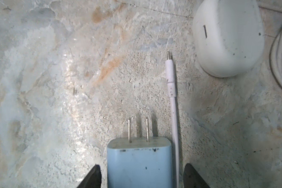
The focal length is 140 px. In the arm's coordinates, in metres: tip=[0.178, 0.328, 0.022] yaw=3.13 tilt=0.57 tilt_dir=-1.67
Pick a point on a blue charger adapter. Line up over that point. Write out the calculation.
Blue charger adapter: pixel (139, 185)
Going straight down, the gripper lands at: (140, 172)
Offset right in the picture ≈ -0.001 m
Offset up in the picture ≈ -0.005 m
Picture right, in the arm's axes = (cos(yaw), sin(yaw)) = (cos(3.13), sin(3.13)) = (-1.000, 0.012)
Picture up, in the arm's axes = (-sin(yaw), cos(yaw)) = (-0.012, -1.000)
Move = offset right × picture right + offset up × picture up = -0.001 × (-1.000, 0.012) + (-0.005) × (-0.012, -1.000) = (0.001, 0.005) m
Target = tip + move = (0.178, 0.328) + (0.001, 0.005) = (0.179, 0.333) m
Length of the move = √(0.001² + 0.005²) = 0.005 m
Lined up before moving (within 0.02 m)? 0.005 < 0.02, so yes
